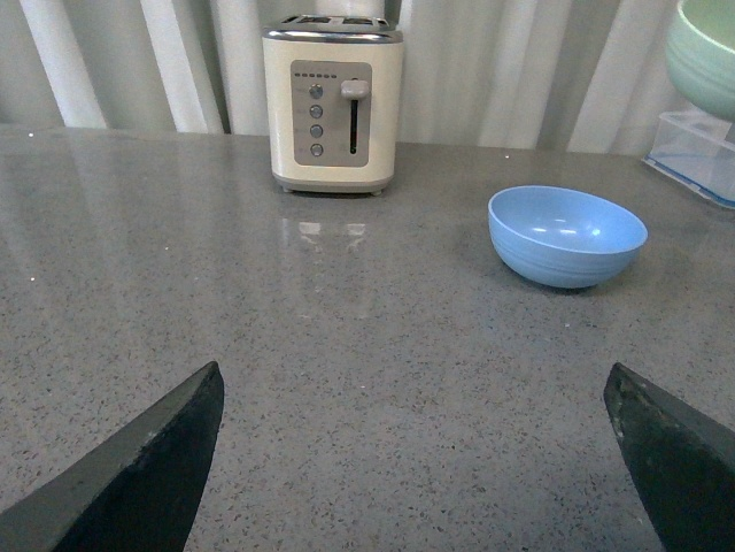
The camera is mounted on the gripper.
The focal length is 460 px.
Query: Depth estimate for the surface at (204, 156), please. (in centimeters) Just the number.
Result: 69.2
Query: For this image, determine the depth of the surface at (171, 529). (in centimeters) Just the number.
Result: 8.0
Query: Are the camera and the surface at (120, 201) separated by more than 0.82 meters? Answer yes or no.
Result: no
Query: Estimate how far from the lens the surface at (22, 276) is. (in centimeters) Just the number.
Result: 39.7
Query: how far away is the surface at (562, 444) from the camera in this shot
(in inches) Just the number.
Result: 10.4
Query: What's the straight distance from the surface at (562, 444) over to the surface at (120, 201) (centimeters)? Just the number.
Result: 52.7
